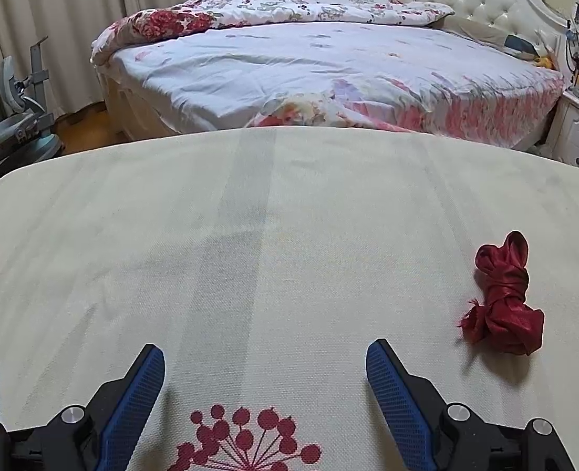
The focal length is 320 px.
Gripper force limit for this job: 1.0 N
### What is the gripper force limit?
The gripper force limit is 1.0 N.

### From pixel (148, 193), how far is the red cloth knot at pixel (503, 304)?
Going straight from pixel (148, 193) to the red cloth knot at pixel (503, 304) covers 0.224m.

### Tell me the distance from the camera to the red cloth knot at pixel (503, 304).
The picture puts the red cloth knot at pixel (503, 304) at a depth of 0.124m.

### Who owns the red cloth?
Can't tell from the photo.

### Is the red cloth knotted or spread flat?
Knotted.

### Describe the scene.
A pale cloth-covered surface fills most of the view, with a knotted dark red cloth on the right and a dark red dotted design near the bottom. Black and blue gripper fingers reach in from the lower edge. Behind the surface is what looks like a bed with white and floral bedding.

